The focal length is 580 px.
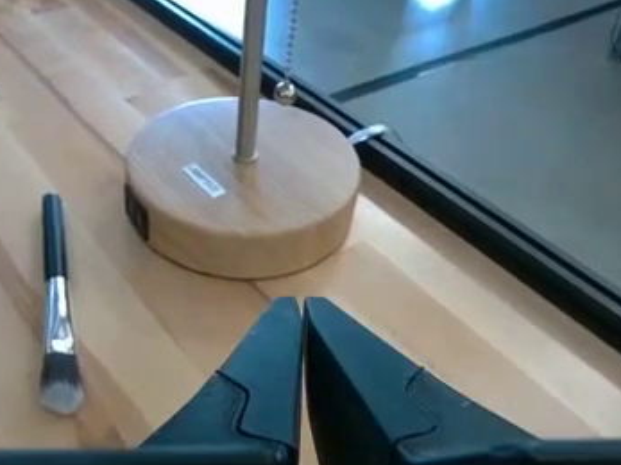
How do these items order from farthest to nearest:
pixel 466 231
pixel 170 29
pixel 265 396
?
pixel 170 29, pixel 466 231, pixel 265 396

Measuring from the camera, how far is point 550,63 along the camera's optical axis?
2.61 metres

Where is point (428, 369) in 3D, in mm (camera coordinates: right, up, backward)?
(56, -65, -285)

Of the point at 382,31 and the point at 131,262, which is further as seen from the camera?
the point at 382,31

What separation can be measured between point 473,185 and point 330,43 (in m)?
1.03

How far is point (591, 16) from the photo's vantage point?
10.090ft

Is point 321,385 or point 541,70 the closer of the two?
point 321,385

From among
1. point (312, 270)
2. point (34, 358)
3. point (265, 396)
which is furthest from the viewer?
point (312, 270)

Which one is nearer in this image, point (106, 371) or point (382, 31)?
point (106, 371)

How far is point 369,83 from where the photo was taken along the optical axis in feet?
7.60

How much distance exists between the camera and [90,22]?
20.73 inches

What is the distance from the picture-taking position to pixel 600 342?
0.31 m

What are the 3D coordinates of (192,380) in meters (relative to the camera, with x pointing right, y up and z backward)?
(-0.053, -0.066, -0.257)

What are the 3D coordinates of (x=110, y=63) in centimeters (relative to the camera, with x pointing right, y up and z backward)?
(-16.8, 14.2, -47.3)

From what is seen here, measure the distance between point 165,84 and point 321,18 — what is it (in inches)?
96.97

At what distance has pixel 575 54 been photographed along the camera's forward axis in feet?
8.90

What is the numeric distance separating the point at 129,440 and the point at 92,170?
0.645ft

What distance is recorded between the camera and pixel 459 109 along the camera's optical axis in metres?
2.23

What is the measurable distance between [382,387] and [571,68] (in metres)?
2.85

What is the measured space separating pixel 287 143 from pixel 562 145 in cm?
199.3

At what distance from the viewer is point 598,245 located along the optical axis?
173.7 cm

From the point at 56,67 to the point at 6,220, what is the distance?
0.625 ft

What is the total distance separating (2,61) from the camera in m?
0.45
